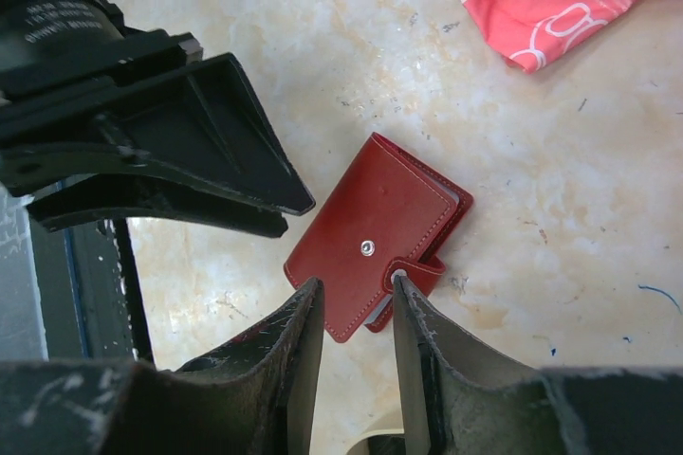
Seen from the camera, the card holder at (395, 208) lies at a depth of 23.0 cm.
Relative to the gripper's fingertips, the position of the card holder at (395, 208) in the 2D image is higher.
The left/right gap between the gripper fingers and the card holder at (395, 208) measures 1.9 cm right.
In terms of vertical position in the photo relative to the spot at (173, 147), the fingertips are further down.
